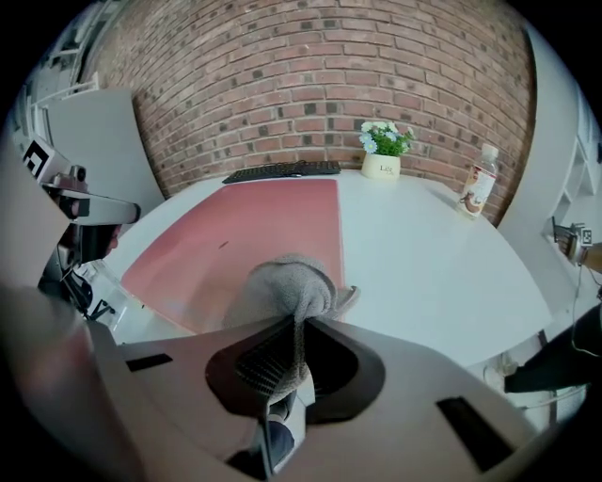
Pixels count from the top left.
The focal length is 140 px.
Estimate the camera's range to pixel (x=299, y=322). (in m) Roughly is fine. 0.10 meters.
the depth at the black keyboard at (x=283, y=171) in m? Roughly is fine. 0.44 meters.
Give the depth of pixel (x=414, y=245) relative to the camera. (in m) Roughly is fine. 0.18 meters.
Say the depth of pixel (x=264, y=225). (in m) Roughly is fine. 0.24 meters.
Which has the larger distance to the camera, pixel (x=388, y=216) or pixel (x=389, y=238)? Pixel (x=388, y=216).
